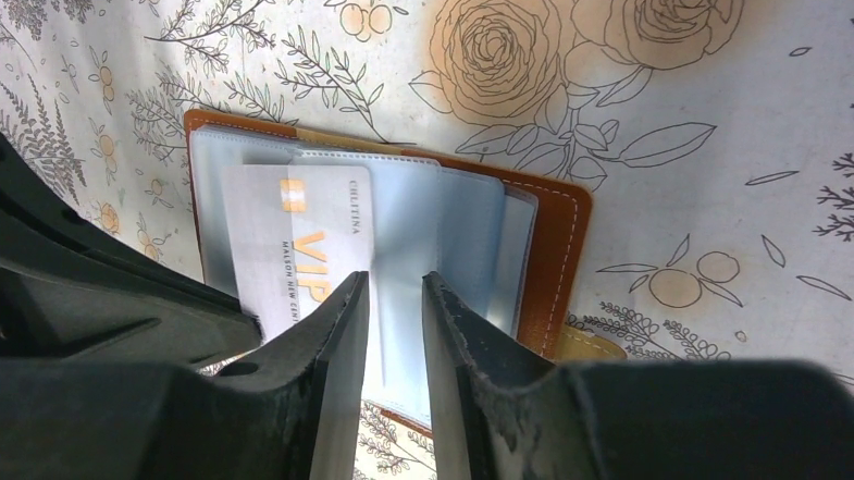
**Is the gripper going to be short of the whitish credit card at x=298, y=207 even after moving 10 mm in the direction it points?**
yes

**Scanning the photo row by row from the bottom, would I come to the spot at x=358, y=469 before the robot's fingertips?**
yes

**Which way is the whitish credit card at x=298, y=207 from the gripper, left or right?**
left

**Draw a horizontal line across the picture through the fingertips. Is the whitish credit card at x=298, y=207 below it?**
no

